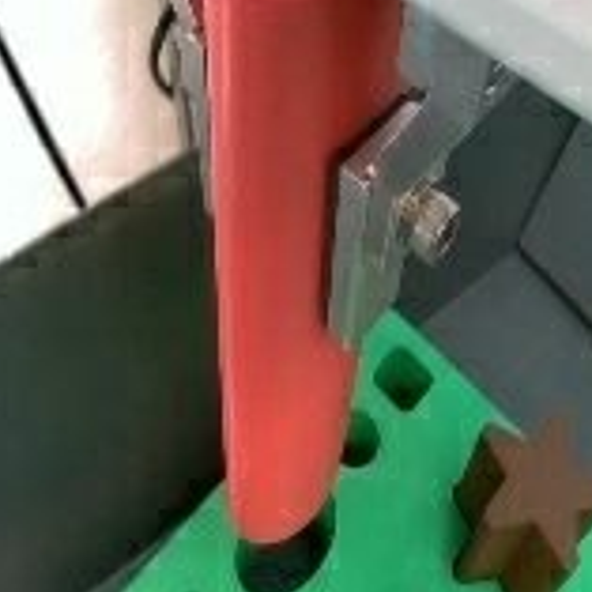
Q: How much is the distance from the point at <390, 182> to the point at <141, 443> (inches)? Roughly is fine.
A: 8 in
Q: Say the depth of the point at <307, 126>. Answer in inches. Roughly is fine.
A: 5 in
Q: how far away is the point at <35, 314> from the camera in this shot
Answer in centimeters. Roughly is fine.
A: 24 cm
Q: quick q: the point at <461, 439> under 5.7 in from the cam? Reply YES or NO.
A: NO
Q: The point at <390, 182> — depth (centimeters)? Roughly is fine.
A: 12 cm
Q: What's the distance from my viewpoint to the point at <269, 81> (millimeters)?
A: 112 mm
